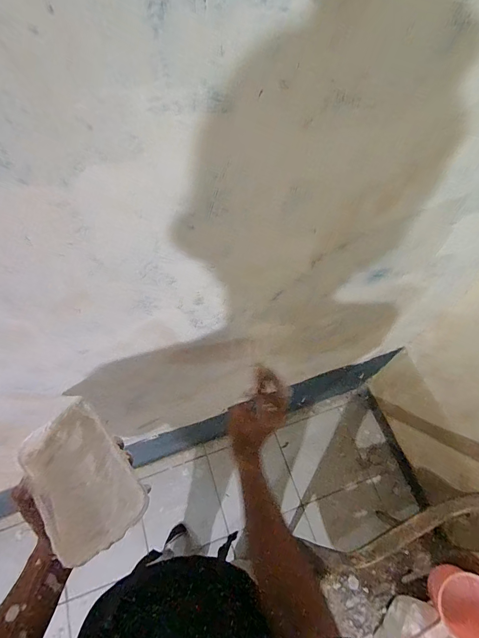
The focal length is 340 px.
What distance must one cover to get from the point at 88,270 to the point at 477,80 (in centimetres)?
38.2

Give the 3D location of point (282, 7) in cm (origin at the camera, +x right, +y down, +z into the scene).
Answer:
(2.5, -18.4, 20.3)

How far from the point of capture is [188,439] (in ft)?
4.766

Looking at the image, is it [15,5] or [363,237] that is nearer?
[15,5]

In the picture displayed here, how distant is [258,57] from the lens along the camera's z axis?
0.222 metres

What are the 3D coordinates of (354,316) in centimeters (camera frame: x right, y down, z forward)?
(23.6, -0.5, 70.9)

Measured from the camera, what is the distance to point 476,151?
0.374 m

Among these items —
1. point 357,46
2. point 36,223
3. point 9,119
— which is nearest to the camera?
point 9,119

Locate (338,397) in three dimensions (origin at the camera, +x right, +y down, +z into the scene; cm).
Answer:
(44.4, 35.2, 154.5)

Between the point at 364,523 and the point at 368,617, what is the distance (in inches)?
18.11

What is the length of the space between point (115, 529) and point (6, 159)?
0.406 meters

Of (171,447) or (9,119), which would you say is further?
(171,447)

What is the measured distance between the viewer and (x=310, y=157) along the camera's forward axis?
30.8cm

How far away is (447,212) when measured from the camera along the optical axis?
47.2 centimetres

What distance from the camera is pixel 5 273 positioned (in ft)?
0.997

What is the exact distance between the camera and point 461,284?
73.3cm

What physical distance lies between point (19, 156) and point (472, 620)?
1238 mm

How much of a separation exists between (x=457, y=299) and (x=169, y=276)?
0.700 m

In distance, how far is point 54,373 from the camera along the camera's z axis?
47.5cm

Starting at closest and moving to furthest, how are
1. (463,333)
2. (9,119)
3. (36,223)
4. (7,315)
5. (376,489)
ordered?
(9,119)
(36,223)
(7,315)
(463,333)
(376,489)

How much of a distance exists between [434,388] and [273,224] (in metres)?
0.962

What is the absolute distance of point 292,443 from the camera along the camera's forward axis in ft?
4.845

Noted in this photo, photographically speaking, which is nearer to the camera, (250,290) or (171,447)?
(250,290)
